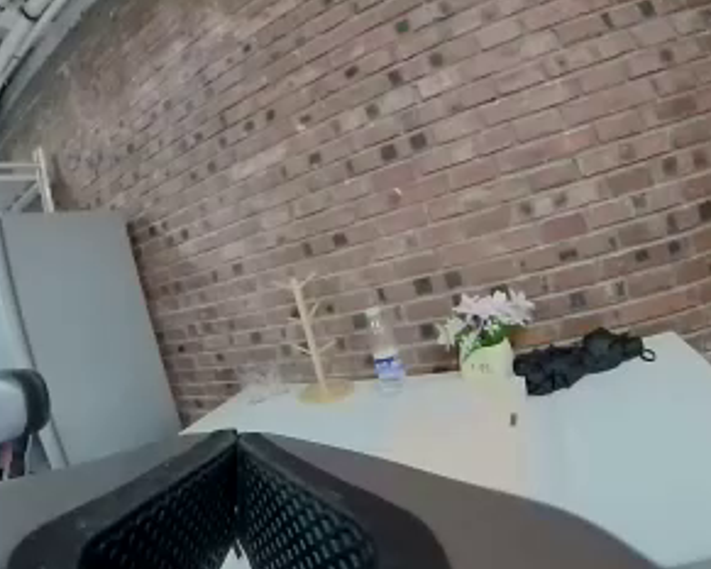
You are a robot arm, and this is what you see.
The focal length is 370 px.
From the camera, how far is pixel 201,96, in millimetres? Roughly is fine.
1053 mm.
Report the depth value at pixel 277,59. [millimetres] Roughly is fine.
959 mm.
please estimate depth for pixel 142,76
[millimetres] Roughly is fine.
1102 mm.
